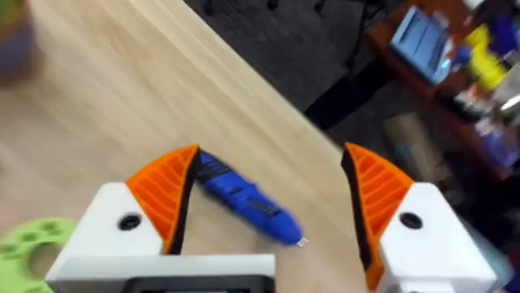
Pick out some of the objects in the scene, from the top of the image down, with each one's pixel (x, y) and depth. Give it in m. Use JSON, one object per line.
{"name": "brown wooden desk", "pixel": [379, 37], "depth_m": 1.022}
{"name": "yellow object", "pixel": [483, 63], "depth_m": 1.235}
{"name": "brown wooden desk", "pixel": [119, 86], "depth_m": 0.436}
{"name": "blue utility knife", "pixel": [221, 181], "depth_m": 0.406}
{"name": "green plastic disc", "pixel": [18, 246], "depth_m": 0.305}

